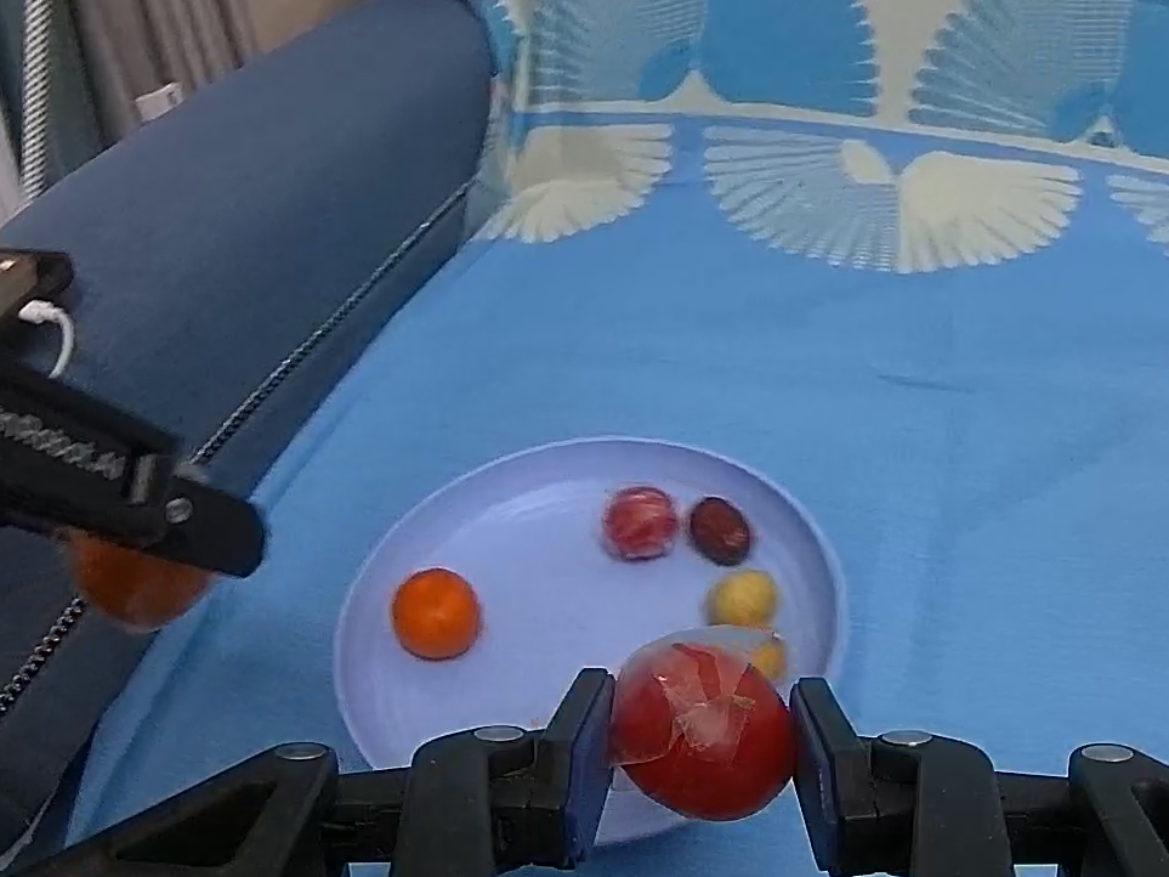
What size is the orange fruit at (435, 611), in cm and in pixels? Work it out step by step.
Actual size ≈ 3.7 cm
Opposite edges: (435, 567), (435, 660)
Size in pixels = 660 - 567 = 93 px
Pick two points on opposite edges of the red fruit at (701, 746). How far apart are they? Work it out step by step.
Actual size ≈ 2.5 cm
Opposite edges: (690, 816), (718, 649)
Size in pixels = √((718 - 690)² + (816 - 649)²) = 169 px
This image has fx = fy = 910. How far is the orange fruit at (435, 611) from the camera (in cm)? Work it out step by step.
Depth = focal length · actual size / size in pixels = 910 · 3.7 / 93 = 36.2 cm
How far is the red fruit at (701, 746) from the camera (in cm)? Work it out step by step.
Depth = focal length · actual size / size in pixels = 910 · 2.5 / 169 = 13.5 cm
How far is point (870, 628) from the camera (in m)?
0.36
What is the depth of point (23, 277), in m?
0.31
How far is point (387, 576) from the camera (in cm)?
37.0
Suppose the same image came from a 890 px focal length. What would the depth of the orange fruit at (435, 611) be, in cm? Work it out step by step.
Depth = focal length · actual size / size in pixels = 890 · 3.7 / 93 = 35.4 cm
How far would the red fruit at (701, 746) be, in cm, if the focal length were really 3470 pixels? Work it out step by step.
Depth = focal length · actual size / size in pixels = 3470 · 2.5 / 169 = 51.3 cm
